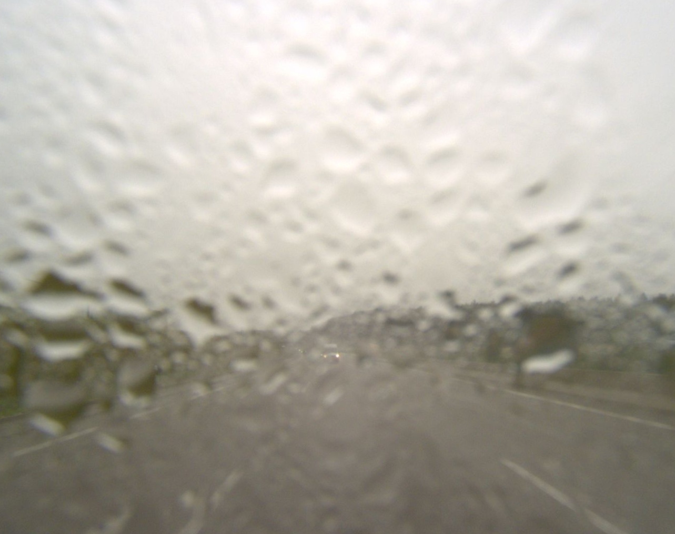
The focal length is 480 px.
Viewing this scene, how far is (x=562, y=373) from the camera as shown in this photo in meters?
15.1

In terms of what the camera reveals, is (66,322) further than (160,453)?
Yes

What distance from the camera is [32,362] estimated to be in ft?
64.6

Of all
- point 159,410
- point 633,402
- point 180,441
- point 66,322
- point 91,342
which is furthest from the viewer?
point 66,322

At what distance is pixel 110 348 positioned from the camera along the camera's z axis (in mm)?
28170

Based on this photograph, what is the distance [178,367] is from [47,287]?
40.7 feet

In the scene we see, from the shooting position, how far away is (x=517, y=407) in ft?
39.5

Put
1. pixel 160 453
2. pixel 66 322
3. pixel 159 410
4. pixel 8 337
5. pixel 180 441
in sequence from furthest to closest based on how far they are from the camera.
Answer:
1. pixel 66 322
2. pixel 8 337
3. pixel 159 410
4. pixel 180 441
5. pixel 160 453

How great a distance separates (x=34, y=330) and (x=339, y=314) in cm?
2561

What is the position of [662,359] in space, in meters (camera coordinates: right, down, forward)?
(8.89, 2.58, 12.96)

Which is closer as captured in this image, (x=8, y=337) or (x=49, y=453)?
(x=49, y=453)

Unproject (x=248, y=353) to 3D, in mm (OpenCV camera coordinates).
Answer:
(-13055, 12618, 68046)

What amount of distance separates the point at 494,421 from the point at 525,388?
7845 mm

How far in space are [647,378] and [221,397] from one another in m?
13.4

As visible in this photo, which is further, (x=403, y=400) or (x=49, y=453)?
(x=403, y=400)

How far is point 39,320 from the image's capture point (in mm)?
26330

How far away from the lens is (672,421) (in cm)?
939

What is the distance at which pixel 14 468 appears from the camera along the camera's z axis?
6.85 meters

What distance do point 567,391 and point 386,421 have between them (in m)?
7.03

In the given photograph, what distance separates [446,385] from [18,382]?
16.6 m

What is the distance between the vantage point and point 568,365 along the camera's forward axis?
1541 centimetres

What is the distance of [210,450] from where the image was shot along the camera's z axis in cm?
778

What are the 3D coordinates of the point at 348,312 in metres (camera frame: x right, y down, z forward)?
(0.07, 0.33, 3.33)
